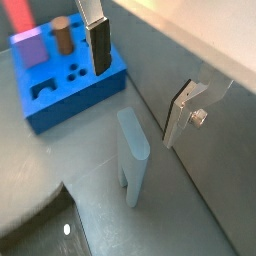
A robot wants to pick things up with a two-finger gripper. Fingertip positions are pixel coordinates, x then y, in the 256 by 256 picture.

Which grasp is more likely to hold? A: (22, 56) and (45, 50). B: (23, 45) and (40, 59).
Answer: B

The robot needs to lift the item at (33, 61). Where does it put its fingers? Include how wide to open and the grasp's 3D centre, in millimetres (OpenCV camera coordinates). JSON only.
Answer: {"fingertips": [[17, 58], [48, 45]], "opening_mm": 69, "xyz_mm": [-205, -128, 346]}

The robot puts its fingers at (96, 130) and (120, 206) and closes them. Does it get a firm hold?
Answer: No

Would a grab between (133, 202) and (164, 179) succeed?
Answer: No

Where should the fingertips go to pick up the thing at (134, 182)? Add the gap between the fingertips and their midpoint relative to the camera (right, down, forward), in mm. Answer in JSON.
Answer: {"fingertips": [[116, 121], [146, 186]], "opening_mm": 75, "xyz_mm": [6, 21, 193]}

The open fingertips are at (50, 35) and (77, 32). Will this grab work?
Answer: Yes

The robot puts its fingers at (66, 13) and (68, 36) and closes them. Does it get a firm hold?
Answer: No

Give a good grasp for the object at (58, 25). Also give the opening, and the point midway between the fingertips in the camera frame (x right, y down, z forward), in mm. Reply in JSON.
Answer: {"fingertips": [[51, 42], [76, 35]], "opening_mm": 60, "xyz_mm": [-145, -159, 369]}

